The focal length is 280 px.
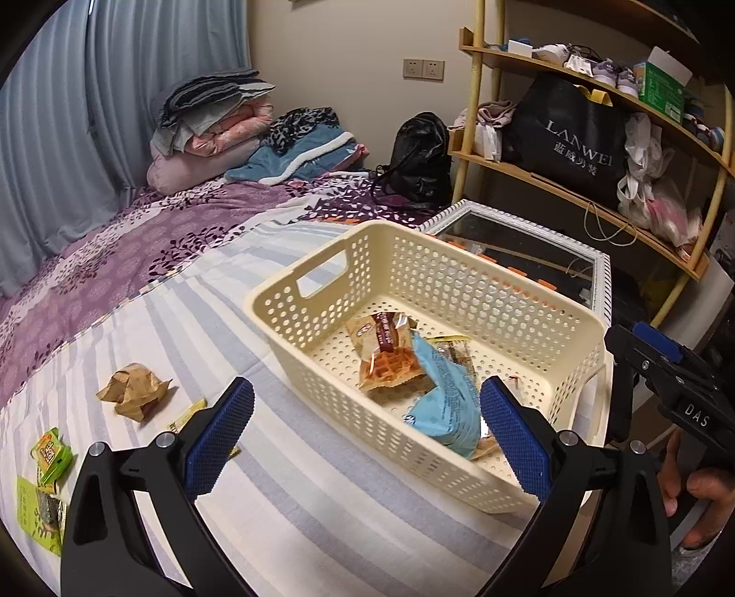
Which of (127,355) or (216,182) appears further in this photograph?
(216,182)

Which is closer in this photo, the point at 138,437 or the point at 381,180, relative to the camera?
the point at 138,437

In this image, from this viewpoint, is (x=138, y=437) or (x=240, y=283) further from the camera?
(x=240, y=283)

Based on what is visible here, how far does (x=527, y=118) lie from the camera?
51.2 centimetres

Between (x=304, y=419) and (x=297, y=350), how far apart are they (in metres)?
0.10

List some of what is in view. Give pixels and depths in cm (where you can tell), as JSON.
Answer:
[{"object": "waffle pack", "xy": [386, 354], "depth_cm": 25.9}, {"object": "black backpack", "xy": [421, 161], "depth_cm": 78.5}, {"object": "yellow packet", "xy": [189, 416]}, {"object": "brown crumpled wrapper", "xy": [133, 391], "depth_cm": 21.6}, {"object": "cream perforated basket", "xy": [464, 285], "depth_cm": 28.5}, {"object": "light blue snack bag", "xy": [443, 395], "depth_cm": 17.8}]

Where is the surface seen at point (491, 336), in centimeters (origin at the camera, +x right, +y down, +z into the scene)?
(14.2, 3.9, 29.3)

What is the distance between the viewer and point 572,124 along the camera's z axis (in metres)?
0.41

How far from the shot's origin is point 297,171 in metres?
1.03

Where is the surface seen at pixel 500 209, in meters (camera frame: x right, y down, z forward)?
(0.496, -0.336, 0.915)

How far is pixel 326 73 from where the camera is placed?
1007mm

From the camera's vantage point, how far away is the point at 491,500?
14.1 centimetres

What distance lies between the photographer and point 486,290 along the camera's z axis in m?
0.27

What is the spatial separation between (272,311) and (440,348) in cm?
16.8

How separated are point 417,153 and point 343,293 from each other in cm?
70.9

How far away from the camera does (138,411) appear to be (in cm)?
21.3

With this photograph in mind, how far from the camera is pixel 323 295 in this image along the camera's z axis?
0.29 metres

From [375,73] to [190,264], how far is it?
1023 millimetres
